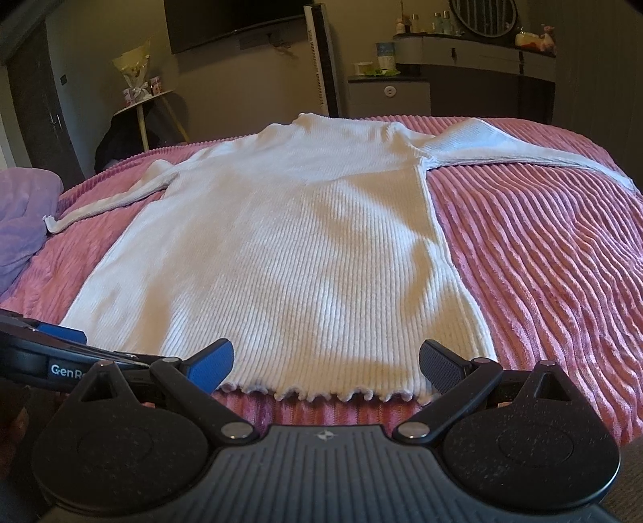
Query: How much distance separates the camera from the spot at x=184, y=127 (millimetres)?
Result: Approximately 1811 millimetres
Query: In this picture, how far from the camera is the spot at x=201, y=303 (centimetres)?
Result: Approximately 25.0 centimetres
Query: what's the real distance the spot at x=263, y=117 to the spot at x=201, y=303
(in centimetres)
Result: Approximately 191.3 centimetres
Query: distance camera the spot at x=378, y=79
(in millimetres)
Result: Approximately 1218 millimetres
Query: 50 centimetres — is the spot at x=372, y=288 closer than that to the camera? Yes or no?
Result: Yes
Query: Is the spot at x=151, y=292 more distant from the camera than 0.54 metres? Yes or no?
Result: No
